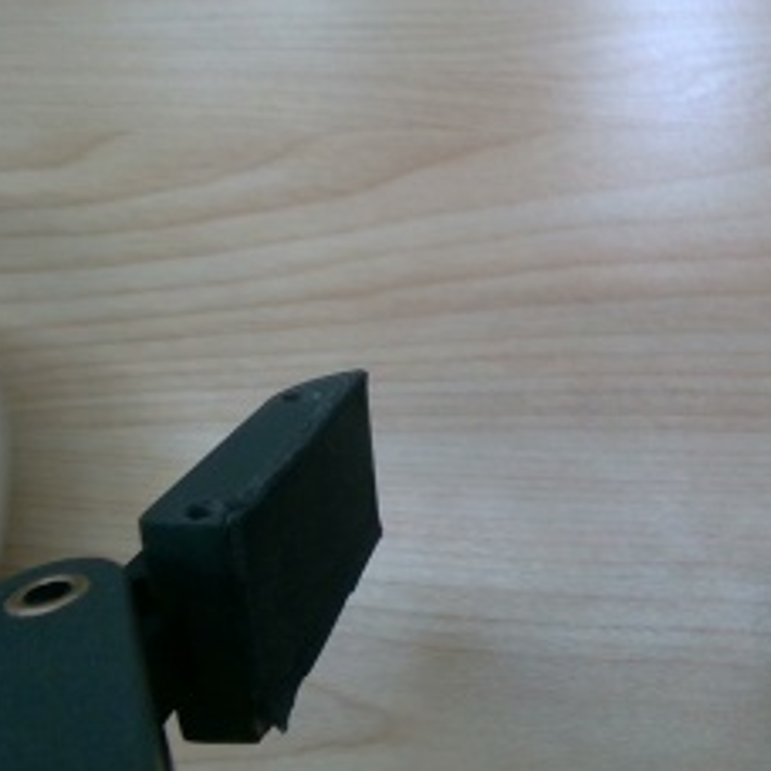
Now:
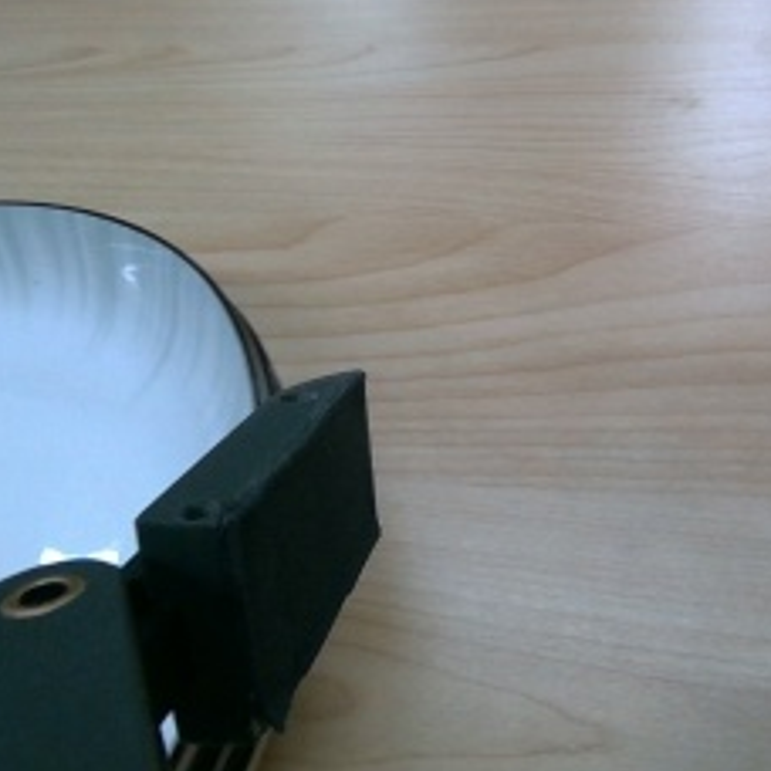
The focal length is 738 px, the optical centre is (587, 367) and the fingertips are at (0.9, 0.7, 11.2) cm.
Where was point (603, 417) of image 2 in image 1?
[419, 346]
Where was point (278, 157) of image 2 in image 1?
[59, 63]
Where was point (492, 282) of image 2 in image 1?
[300, 199]
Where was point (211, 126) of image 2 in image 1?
out of view
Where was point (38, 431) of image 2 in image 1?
out of view
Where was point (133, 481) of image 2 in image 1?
out of view
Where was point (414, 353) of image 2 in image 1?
[200, 282]
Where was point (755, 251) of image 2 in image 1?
[607, 156]
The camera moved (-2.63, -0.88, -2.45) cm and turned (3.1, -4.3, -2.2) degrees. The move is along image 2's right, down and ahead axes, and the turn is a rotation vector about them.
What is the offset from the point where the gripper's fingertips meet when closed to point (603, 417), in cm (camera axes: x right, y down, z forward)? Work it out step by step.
Same point in image 1: (419, 346)
Lens distortion: small
Without the rotation = (419, 346) rotated by (-3.1, 4.3, 2.2) degrees = (477, 381)
Shift in x = 477 - 603 = -126 px
Pixels from centre = 477 - 587 = -110 px
Depth = (focal length × move right - pixels from centre × move ahead) / shift = (738 × (-2.63) - (-110) × (-2.45)) / (-126) = (-1940.94 - 269.5) / (-126) = -2210.44 / (-126) = 17.5 cm
Right of the camera = (x - centre x) × depth / focal length = (603 - 587) × 17.5 / 738 = 0.4 cm
Down from the camera = (y - centre y) × depth / focal length = (417 - 367) × 17.5 / 738 = 1.2 cm
Offset = (right, down, depth) - fingertips = (0.4, 1.2, 17.5) - (0.9, 0.7, 11.2) = (-0.5, 0.5, 6.3) cm
Between the fingers? no
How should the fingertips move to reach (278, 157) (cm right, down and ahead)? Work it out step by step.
Same point in image 1: (59, 63)
Lens distortion: small
Without the rotation = (59, 63) rotated by (-3.1, 4.3, 2.2) degrees = (158, 104)
Shift in x = 158 - 278 = -120 px
Pixels from centre = 158 - 587 = -429 px
Depth = (focal length × move right - pixels from centre × move ahead) / shift = (738 × (-2.63) - (-429) × (-2.45)) / (-120) = (-1940.94 - 1051.05) / (-120) = -2991.99 / (-120) = 24.9 cm
Right of the camera = (x - centre x) × depth / focal length = (278 - 587) × 24.9 / 738 = -10.4 cm
Down from the camera = (y - centre y) × depth / focal length = (157 - 367) × 24.9 / 738 = -7.1 cm
Offset = (right, down, depth) - fingertips = (-10.4, -7.1, 24.9) - (0.9, 0.7, 11.2) = (-11.3, -7.8, 13.7) cm
Between the fingers? no
